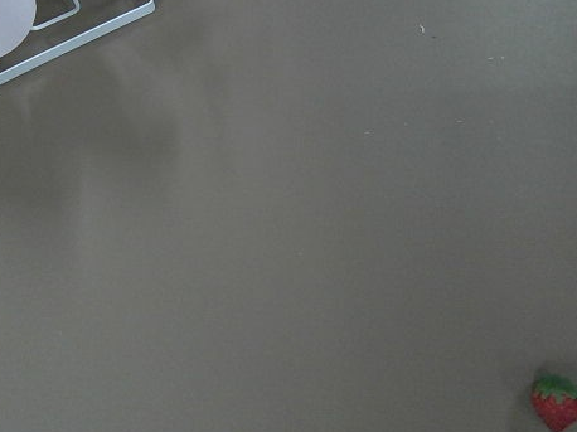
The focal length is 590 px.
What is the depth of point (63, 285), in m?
0.426
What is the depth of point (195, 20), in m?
0.490
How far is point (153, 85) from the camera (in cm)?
47.2
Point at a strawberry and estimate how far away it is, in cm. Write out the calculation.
Location: (554, 396)
Edge pixels: (538, 414), (575, 386)
Apparent size = √((575 - 538)² + (414 - 386)²) = 46 px
Physical size ≈ 3.1 cm
Depth = focal length × physical size / apparent size = 590 × 3.1 / 46 = 39.8 cm
